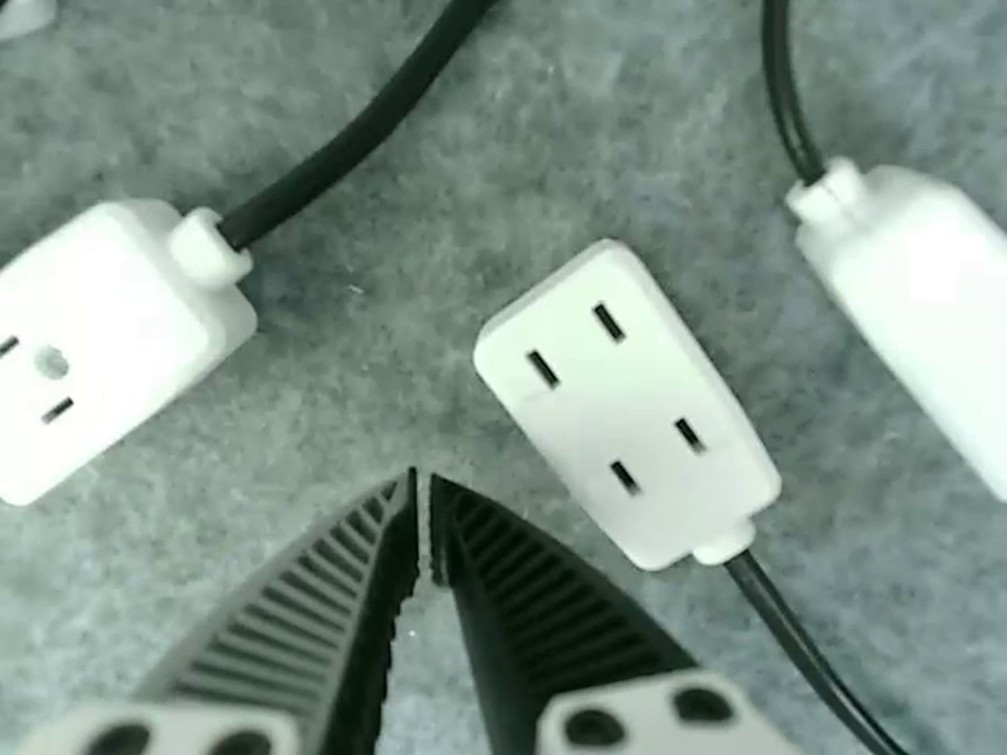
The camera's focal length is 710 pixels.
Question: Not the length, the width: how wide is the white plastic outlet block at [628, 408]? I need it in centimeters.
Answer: 2.9 centimeters

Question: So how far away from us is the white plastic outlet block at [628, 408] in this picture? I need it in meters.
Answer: 0.109 meters

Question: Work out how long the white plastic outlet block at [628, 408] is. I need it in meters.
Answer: 0.057 meters

